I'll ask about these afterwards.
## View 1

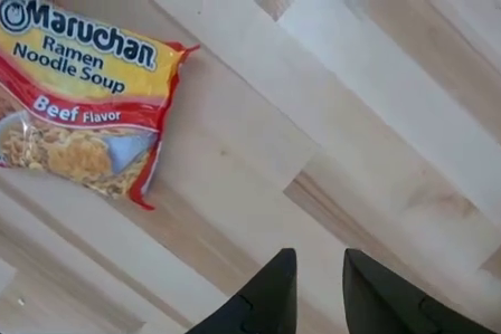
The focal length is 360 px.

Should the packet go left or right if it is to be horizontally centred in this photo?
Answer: right
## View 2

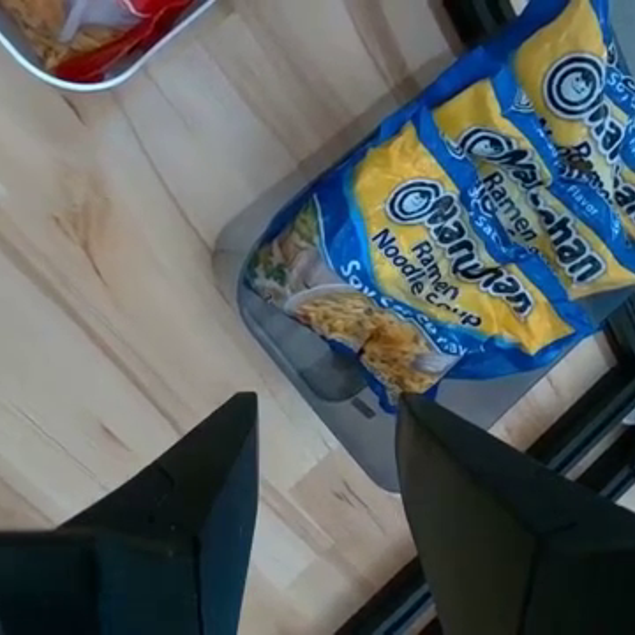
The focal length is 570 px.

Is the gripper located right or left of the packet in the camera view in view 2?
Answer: left
